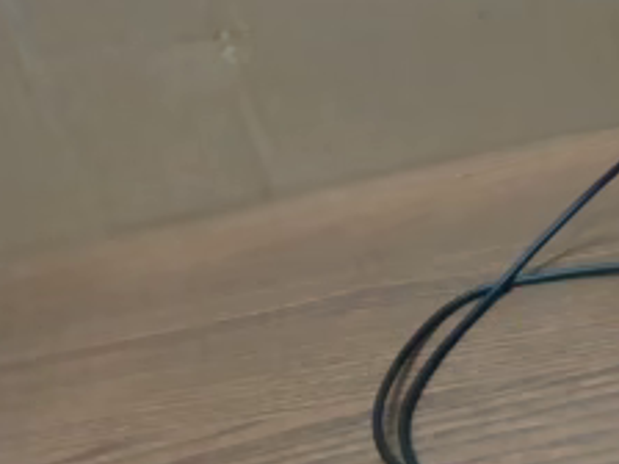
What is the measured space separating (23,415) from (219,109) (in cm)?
25.2

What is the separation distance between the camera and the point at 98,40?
0.636 metres

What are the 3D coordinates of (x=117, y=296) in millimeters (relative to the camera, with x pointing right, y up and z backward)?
(-124, -42, -599)

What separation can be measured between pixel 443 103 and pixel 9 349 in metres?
0.326

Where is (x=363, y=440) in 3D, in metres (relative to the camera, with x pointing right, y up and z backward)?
(0.024, -0.091, -0.397)

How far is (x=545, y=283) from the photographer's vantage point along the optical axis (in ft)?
1.510

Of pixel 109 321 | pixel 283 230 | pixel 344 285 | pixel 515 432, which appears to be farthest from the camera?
pixel 283 230

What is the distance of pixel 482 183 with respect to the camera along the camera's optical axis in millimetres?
586

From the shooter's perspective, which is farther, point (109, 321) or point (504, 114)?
point (504, 114)

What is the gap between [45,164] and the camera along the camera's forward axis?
0.686 metres

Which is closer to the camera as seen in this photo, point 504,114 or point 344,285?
point 344,285

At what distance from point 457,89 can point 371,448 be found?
0.303m

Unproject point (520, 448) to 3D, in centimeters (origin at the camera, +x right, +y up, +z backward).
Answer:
(8.6, -8.8, -36.0)

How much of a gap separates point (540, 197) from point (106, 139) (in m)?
0.320

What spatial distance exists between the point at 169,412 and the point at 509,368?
0.565 ft

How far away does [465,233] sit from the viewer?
53.2 centimetres

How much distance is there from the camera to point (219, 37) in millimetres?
621

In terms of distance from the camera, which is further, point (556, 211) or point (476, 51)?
point (476, 51)

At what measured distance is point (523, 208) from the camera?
53.8 centimetres

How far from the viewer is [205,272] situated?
59.2 centimetres

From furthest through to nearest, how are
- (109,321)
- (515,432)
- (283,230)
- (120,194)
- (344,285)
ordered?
(120,194) > (283,230) > (109,321) > (344,285) > (515,432)

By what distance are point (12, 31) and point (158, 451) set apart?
0.348 metres

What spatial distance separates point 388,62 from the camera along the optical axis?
2.005ft
